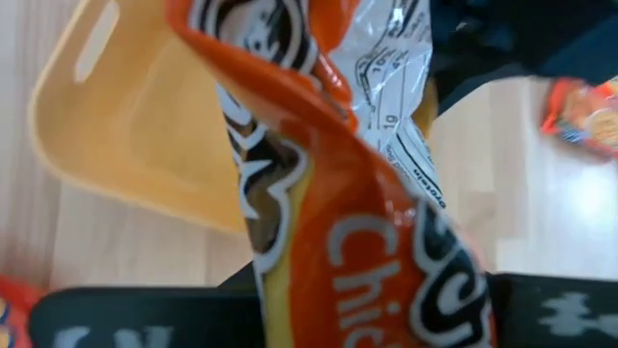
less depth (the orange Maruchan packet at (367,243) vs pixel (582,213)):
the orange Maruchan packet at (367,243)
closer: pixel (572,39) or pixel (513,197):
pixel (572,39)
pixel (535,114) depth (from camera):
354 mm
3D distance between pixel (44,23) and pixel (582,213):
542 mm
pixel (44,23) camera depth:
212 mm
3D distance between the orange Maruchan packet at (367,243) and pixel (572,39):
134 mm
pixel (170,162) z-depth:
221 mm
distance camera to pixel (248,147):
59 mm
